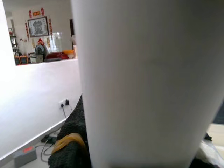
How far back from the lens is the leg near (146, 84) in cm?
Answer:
around 4.4 cm
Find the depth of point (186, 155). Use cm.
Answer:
around 6.1 cm
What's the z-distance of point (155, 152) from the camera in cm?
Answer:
around 6.0 cm
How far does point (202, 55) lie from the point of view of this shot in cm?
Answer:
around 4.1 cm
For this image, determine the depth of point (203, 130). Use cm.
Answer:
around 5.2 cm
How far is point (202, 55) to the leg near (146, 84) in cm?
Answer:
around 1.8 cm
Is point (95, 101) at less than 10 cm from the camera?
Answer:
yep
